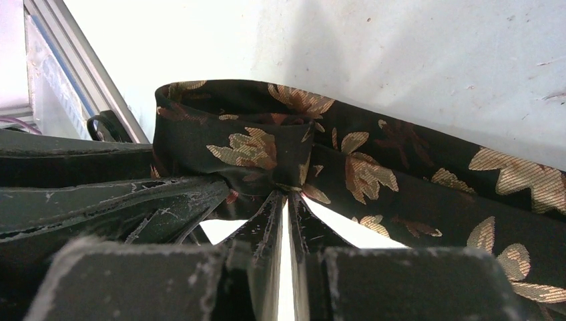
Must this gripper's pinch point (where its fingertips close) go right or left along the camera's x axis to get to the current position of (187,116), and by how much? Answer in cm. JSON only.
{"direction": "left", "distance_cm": 3.6}

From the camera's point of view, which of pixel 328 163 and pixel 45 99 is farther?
pixel 45 99

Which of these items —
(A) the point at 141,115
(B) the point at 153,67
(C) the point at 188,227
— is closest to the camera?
(C) the point at 188,227

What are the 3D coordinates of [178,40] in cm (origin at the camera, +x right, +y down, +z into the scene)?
(-7.6, -8.5, 20.2)

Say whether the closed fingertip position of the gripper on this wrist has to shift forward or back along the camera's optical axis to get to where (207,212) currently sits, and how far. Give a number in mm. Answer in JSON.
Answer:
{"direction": "back", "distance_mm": 18}

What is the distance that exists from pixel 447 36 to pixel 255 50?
9.7 centimetres

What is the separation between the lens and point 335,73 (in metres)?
0.138

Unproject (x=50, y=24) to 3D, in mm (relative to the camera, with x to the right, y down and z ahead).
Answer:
(-278, -161, 337)

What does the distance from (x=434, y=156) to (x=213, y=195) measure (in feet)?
0.309

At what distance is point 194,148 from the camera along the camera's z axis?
11.3 centimetres

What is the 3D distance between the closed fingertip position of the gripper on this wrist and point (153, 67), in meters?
0.164

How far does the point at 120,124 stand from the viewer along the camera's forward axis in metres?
0.291

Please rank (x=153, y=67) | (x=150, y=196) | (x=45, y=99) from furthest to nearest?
(x=45, y=99) > (x=153, y=67) > (x=150, y=196)

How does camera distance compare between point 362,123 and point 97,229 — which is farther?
point 362,123

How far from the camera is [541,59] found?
0.093 meters

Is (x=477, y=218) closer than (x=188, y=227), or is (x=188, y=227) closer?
(x=477, y=218)

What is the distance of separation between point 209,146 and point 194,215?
3.4 centimetres

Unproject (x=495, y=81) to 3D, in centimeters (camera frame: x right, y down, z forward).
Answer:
(7.5, -2.8, 10.2)

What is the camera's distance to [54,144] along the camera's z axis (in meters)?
0.105

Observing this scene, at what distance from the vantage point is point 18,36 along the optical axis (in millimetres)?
404

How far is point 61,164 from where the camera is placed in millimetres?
103

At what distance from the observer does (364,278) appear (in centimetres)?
3.5

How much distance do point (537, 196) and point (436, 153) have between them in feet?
0.114

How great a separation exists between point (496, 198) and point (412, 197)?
0.094 feet

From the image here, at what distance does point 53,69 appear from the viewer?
369 mm

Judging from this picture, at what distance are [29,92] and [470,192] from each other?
631mm

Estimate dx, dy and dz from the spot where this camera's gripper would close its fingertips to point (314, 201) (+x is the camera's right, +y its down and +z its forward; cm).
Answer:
(1.6, 0.4, 0.3)
